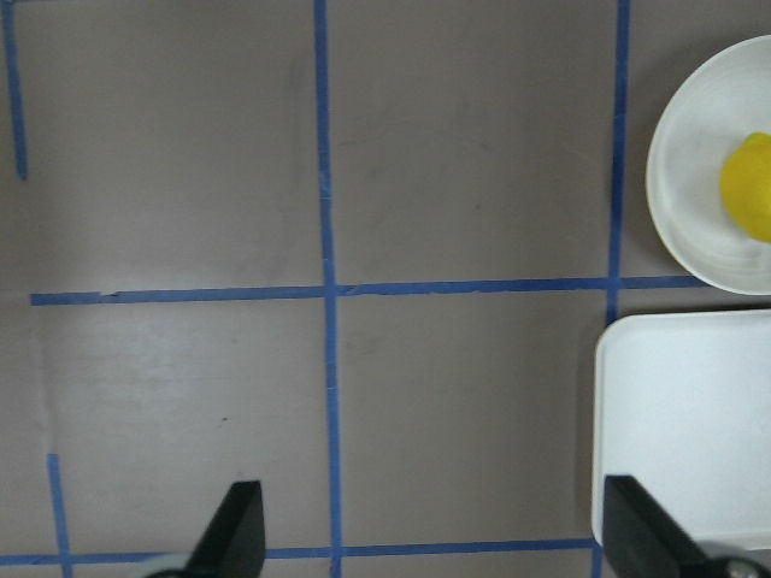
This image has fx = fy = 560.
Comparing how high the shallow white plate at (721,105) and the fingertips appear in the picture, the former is higher.
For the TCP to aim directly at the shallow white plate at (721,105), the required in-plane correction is 0.25 meters right and 0.17 meters up.
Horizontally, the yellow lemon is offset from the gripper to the right.
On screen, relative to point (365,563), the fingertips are higher.
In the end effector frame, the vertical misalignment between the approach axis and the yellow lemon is 0.11 meters up.
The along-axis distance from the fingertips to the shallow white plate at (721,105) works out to 0.31 meters.
